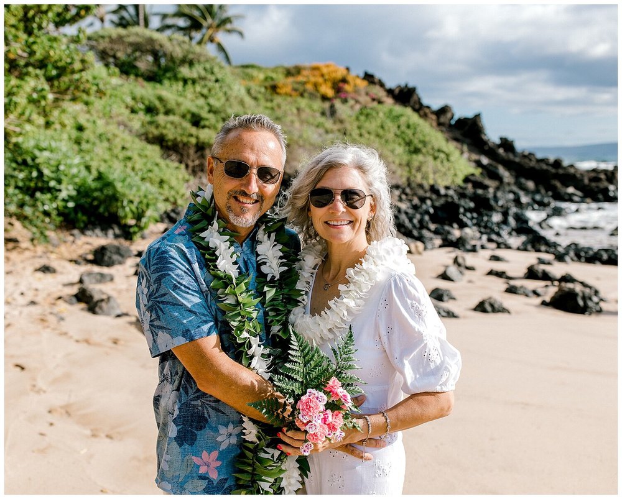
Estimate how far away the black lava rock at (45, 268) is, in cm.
880.5
